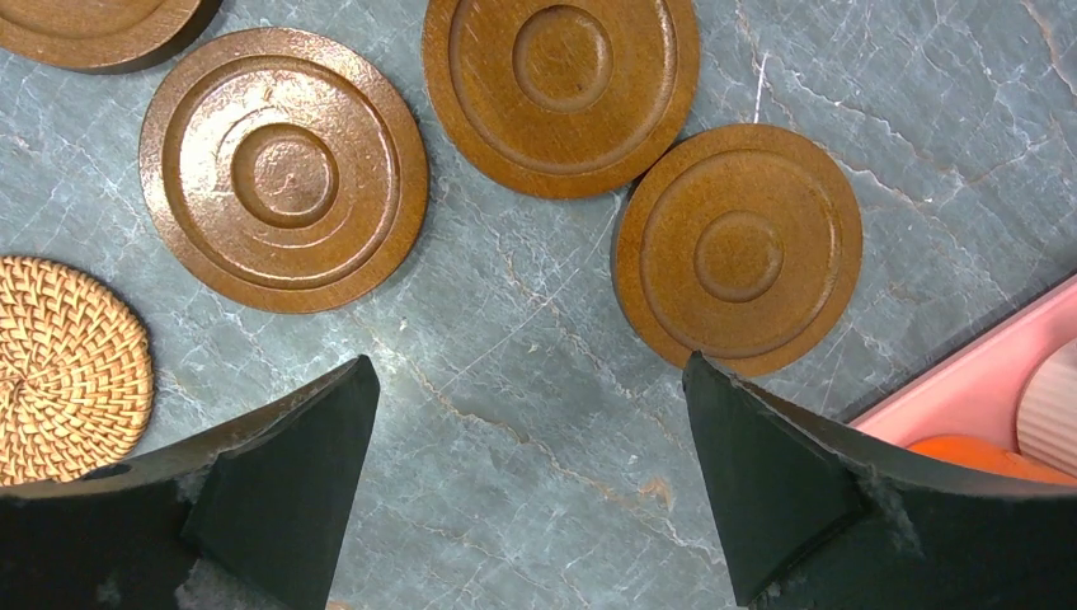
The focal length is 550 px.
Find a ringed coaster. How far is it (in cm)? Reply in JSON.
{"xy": [76, 34], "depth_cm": 20.2}
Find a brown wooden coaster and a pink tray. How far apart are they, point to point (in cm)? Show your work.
Brown wooden coaster: pixel (286, 155), depth ≈ 21.9 cm
Pink tray: pixel (959, 400), depth ≈ 26.5 cm
Offset across the image ≈ 32.4 cm
Depth offset = 26.5 − 21.9 = 4.6 cm
Straight-line distance = √(offset across the image² + depth offset²) = √(32.4² + 4.6²) = 32.7 cm
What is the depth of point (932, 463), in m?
0.08
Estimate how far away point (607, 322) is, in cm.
24.6
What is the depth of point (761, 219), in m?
0.23
